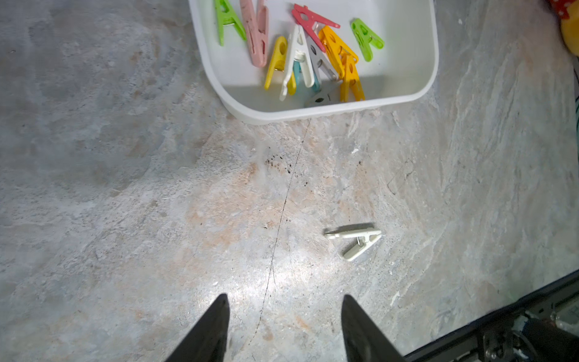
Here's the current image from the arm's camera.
Please give distance of the counter at (123,188) from the storage box at (313,114).
Answer: 19.1 centimetres
For this photo, is the storage box at (313,114) or the white clothespin at (355,233) closer to the camera?
Answer: The nearer one is the storage box.
Depth to the point at (49,237), please.
Answer: Its depth is about 17.6 centimetres.
Tell me the distance between the camera and the counter at (123,188).
Answer: Depth: 19.3 centimetres.
the depth at the point at (101,327)?
Answer: Looks like 18.7 centimetres.
What's the range from the camera to the point at (416,158)?
Answer: That's 30.5 centimetres.
Give me the range from the camera to the point at (152,217).
Answer: Roughly 20.1 centimetres.
Which object lies further away from the lens, the point at (459,317) or the point at (394,72)?
Answer: Farther: the point at (459,317)
